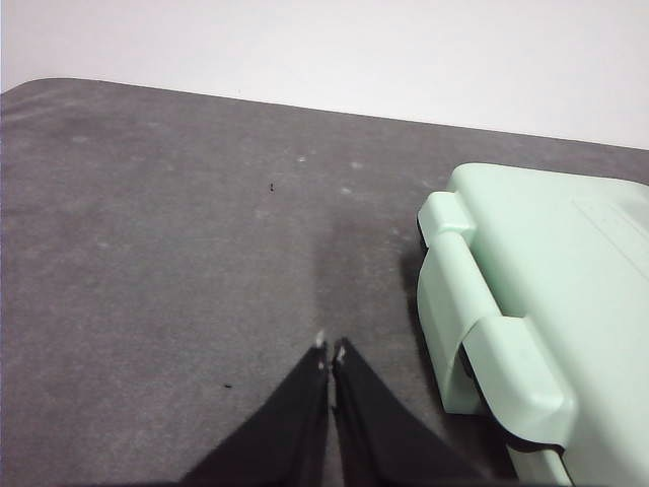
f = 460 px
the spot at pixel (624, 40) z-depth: 66.4 cm
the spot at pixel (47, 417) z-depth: 22.2 cm
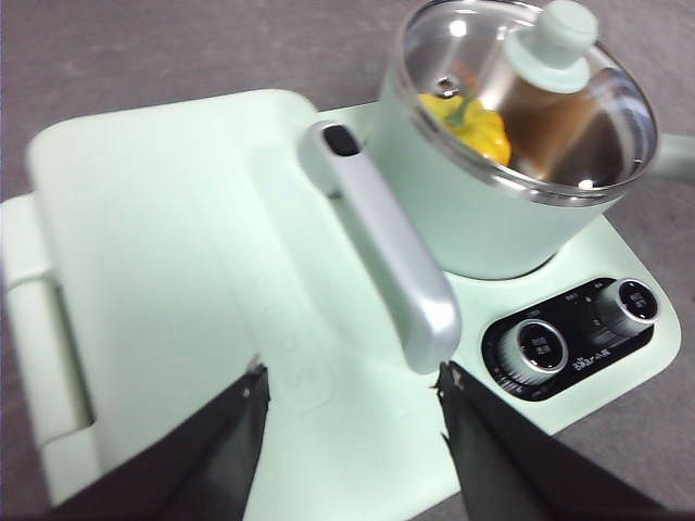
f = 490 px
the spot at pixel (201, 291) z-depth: 23.5 cm
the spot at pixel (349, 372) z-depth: 22.9 cm
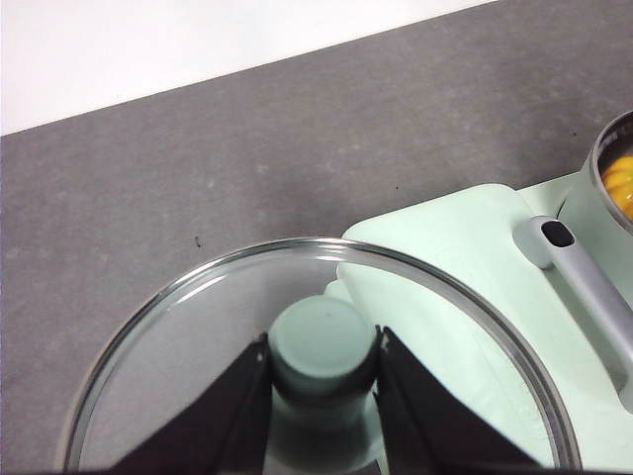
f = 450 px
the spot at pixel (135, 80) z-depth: 62.8 cm
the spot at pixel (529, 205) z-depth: 42.0 cm
